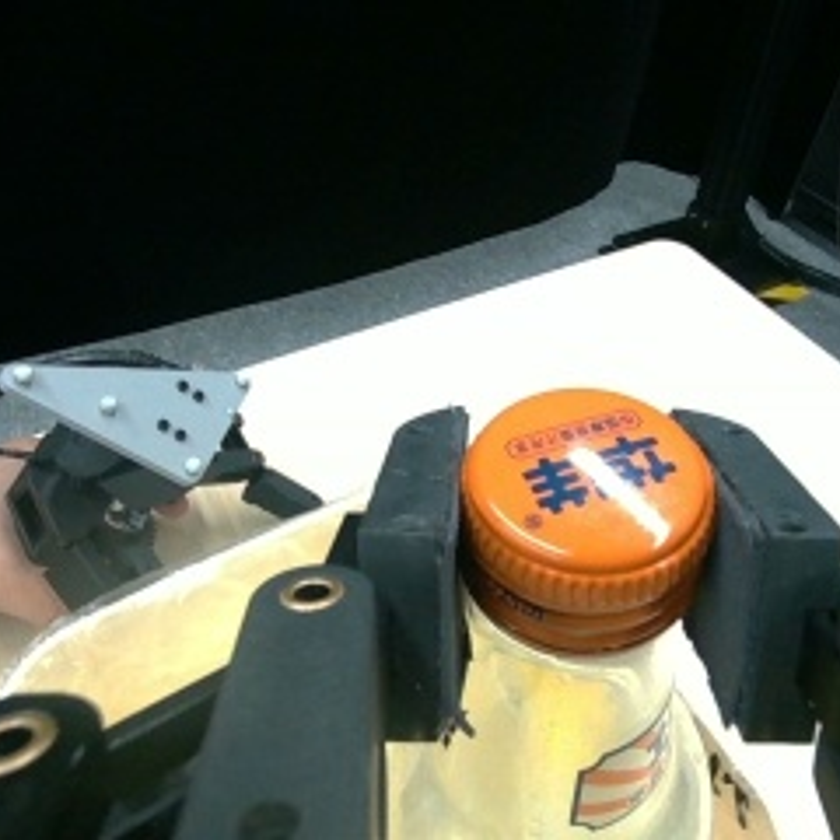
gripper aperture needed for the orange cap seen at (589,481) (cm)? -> Probably around 2.6cm.
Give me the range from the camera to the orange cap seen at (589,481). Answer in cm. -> 8.3cm, roughly.
